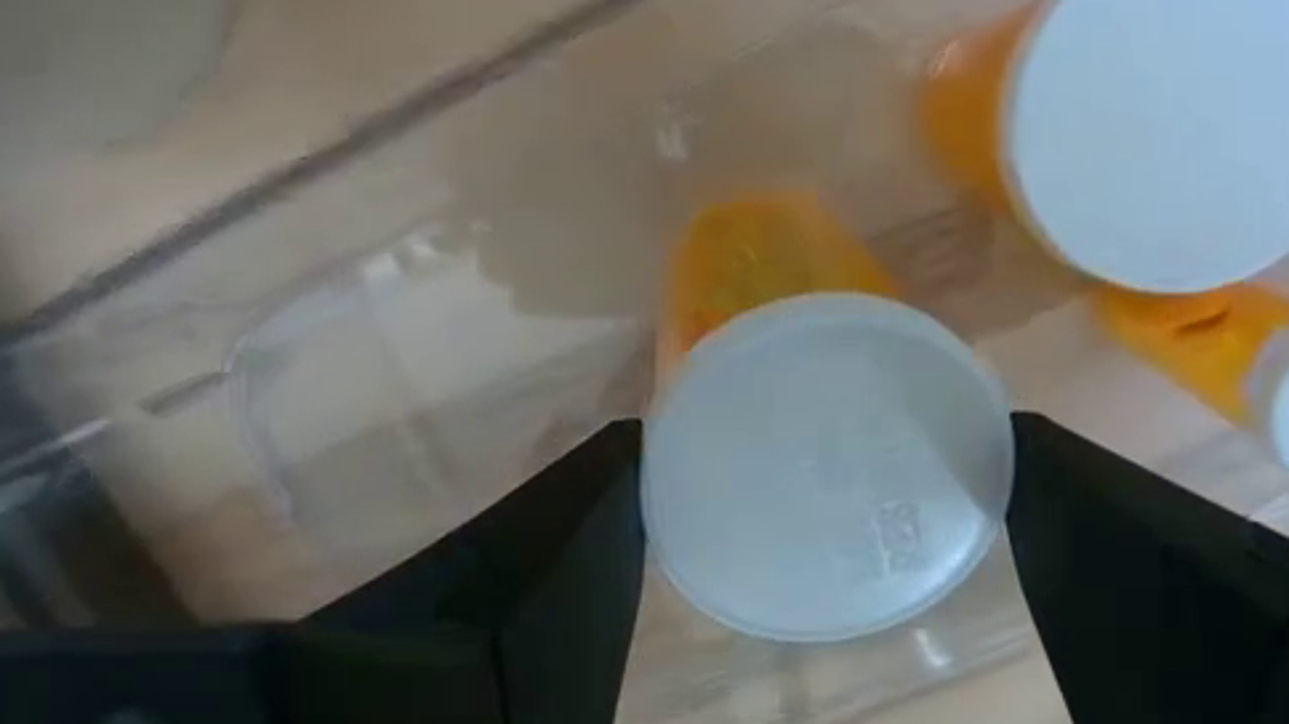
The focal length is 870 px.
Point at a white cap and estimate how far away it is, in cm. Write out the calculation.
Location: (829, 448)
Endpoints: (828, 294), (828, 640)
Span in pixels = 640 - 294 = 346 px
True span ≈ 4.3 cm
Distance = focal length * true span / span in pixels = 870 * 4.3 / 346 = 10.8 cm
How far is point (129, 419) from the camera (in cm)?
18.8
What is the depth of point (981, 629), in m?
0.207
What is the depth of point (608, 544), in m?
0.085
